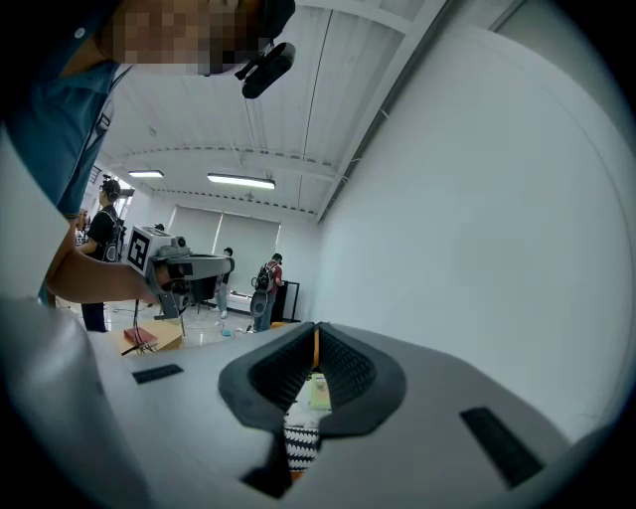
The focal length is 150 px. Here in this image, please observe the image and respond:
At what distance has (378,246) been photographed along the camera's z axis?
0.958 m

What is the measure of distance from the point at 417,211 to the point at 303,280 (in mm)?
3192

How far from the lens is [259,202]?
11.511 feet

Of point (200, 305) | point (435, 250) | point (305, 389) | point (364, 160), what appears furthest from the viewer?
point (200, 305)

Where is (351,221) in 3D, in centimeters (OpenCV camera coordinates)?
(34.0, -32.5, 159.8)

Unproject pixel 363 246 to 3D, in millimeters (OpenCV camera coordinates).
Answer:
(351, -39, 1192)

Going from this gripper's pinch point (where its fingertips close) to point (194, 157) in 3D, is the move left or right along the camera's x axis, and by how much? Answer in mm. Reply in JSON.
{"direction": "left", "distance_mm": 1931}

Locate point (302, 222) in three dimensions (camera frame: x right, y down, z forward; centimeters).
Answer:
(-45.1, -73.6, 377.3)

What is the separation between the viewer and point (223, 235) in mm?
3499

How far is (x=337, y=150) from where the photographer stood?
5.501ft

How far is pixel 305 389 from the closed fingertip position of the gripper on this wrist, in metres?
0.792

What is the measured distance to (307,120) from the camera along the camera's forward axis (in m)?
1.298

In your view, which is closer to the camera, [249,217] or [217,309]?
[217,309]

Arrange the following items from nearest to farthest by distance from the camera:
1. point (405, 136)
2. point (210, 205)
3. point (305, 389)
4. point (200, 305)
point (305, 389)
point (405, 136)
point (200, 305)
point (210, 205)

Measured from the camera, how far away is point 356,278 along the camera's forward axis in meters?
1.203

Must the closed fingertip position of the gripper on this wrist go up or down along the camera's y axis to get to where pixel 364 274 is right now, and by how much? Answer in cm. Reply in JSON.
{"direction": "down", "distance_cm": 12.6}

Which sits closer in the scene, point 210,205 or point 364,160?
point 364,160

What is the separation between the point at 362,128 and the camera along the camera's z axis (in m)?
1.139

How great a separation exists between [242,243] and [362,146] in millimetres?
3380

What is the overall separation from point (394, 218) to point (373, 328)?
0.667 m

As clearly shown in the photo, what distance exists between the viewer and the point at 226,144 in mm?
1643

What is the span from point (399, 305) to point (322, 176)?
1904 mm

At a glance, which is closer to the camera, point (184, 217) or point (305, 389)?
point (305, 389)

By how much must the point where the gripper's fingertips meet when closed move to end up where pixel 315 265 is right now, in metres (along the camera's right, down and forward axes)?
(-0.108, 0.320, 3.554)

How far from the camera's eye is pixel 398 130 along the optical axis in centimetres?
81.5

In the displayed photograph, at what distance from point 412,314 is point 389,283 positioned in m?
0.238

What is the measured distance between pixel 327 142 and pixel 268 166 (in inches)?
34.14
